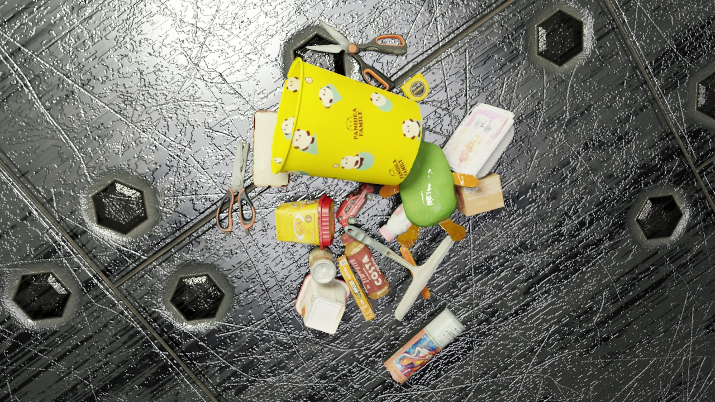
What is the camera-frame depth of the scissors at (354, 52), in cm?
114.0
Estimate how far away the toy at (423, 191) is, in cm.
113.6
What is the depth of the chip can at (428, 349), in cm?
128.7
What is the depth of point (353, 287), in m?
1.219
